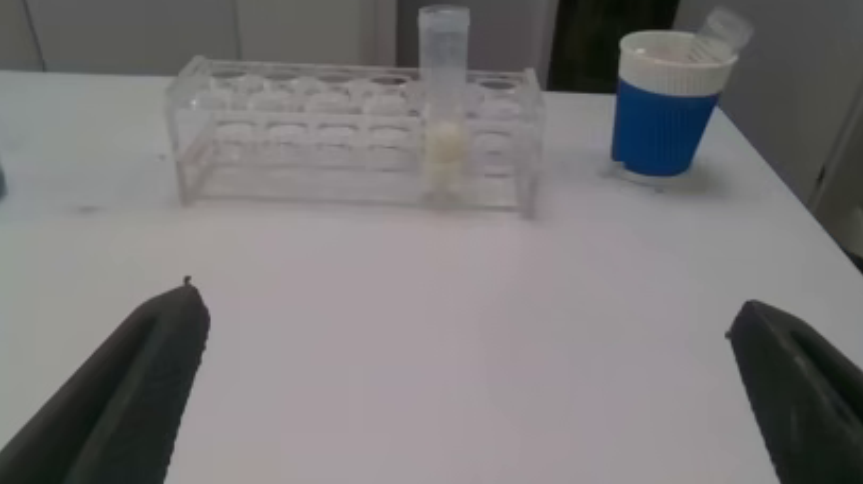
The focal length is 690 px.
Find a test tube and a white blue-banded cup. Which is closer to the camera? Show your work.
Test tube: pixel (443, 20), depth: about 40.6 cm
White blue-banded cup: pixel (668, 88), depth: about 45.2 cm
Compare the depths: 40.6 < 45.2
Answer: test tube
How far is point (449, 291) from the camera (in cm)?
39.2
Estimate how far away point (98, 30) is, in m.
1.32
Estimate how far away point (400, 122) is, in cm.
44.7
